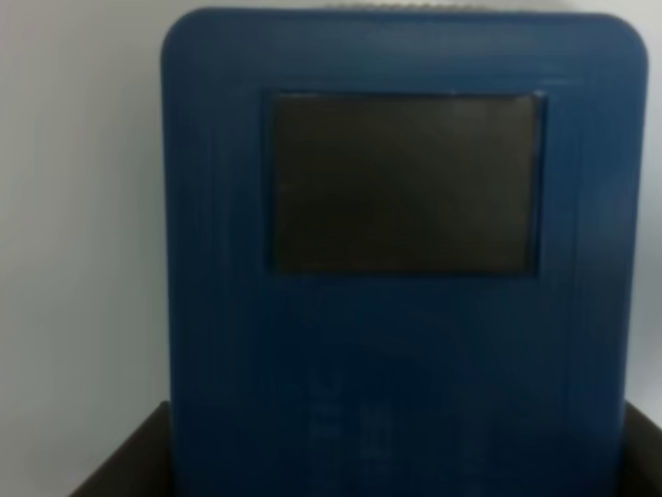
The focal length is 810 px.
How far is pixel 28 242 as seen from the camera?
0.488 ft

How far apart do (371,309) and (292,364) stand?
0.040 ft

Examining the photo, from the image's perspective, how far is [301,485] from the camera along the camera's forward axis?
0.344ft

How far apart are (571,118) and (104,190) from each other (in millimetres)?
85

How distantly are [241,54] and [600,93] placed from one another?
0.140 feet

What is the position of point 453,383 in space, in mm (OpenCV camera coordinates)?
(16, 17, 102)

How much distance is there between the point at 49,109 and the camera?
145 mm

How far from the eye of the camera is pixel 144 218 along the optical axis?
0.480 feet

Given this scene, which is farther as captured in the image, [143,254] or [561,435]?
[143,254]

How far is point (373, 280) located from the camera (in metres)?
0.100

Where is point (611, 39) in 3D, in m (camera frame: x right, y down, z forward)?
(0.033, -0.024, 0.095)

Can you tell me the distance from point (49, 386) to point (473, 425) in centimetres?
8.6

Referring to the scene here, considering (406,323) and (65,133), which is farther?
(65,133)

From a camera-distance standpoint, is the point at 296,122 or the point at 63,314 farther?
the point at 63,314

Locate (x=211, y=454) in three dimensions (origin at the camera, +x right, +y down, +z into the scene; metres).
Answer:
(-0.016, 0.027, 0.105)

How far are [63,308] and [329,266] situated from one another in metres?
0.070

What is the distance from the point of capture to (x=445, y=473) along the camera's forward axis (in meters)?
0.104

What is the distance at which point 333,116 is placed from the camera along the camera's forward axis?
0.097 metres

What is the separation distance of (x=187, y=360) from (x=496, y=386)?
0.129 feet

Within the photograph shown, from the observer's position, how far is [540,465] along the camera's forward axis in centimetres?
10.4

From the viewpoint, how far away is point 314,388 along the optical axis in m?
0.103
